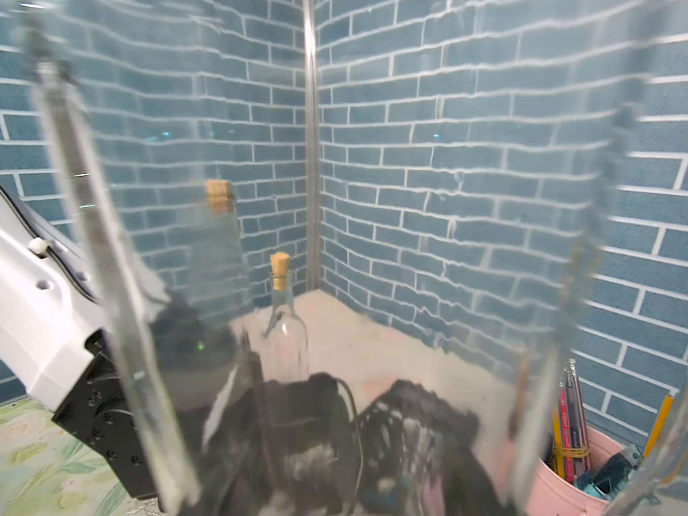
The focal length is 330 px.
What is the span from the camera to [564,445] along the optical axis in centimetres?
34.2

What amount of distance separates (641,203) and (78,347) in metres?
0.631

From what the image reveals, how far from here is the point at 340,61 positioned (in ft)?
2.238

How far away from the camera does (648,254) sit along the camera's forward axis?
470 millimetres

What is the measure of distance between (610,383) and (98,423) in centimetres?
66.0

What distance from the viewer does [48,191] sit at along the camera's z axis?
555mm

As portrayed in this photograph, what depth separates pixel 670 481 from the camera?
15.0cm

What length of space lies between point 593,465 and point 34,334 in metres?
0.499

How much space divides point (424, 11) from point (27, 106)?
0.638 m

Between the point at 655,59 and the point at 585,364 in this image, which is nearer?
the point at 655,59

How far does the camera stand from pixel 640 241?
0.474m

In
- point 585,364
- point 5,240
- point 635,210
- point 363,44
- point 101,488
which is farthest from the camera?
point 363,44

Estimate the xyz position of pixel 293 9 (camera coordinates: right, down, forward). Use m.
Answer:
(-0.095, -0.436, 0.631)

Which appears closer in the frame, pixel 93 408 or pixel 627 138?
pixel 93 408

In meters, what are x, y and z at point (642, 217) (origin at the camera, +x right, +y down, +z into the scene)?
(0.409, -0.051, 0.467)

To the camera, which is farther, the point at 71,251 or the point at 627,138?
the point at 627,138

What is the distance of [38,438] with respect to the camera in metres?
0.472

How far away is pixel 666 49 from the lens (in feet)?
1.399

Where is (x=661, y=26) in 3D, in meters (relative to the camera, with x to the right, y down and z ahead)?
(0.392, -0.267, 0.426)

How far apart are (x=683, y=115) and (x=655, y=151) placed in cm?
4.4

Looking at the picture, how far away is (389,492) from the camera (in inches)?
10.26

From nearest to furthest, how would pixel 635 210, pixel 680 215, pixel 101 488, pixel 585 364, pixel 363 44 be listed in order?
pixel 101 488
pixel 680 215
pixel 635 210
pixel 585 364
pixel 363 44

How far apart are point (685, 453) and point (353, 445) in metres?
0.194
